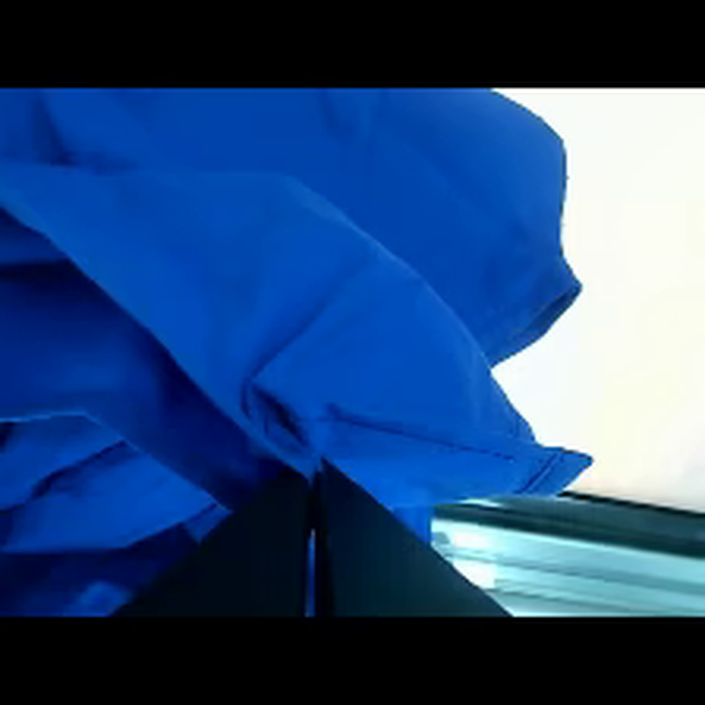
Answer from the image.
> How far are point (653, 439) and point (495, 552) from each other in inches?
4.2 inches.
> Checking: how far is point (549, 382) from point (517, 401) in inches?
0.7 inches.
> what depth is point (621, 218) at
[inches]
13.9 inches.
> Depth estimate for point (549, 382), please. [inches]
15.1 inches.
